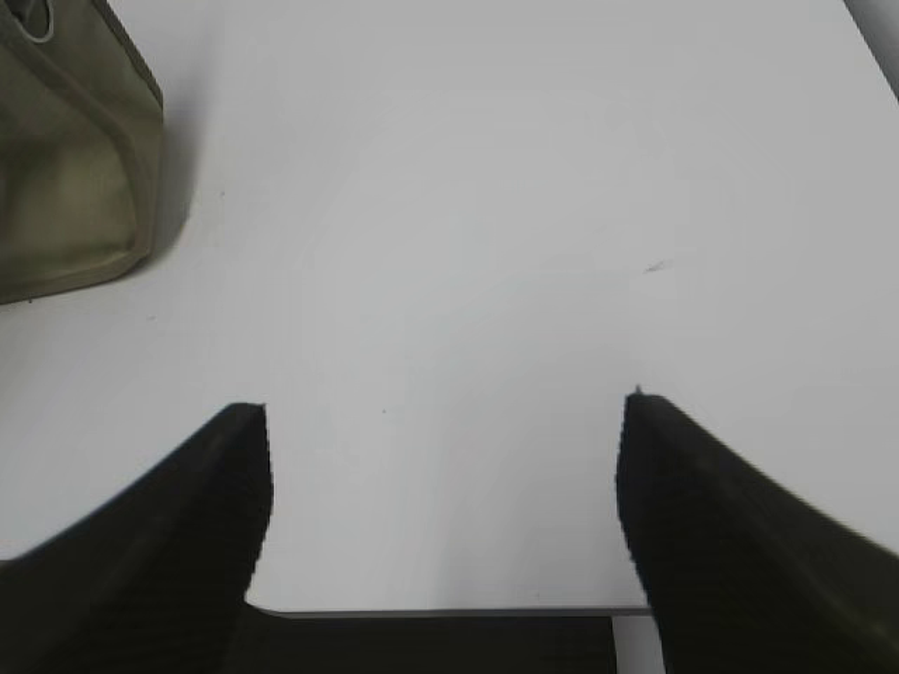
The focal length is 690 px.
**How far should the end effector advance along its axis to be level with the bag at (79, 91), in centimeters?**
Close to 26 cm.

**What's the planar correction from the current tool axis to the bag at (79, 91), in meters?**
You'd move 0.18 m left and 0.03 m up.

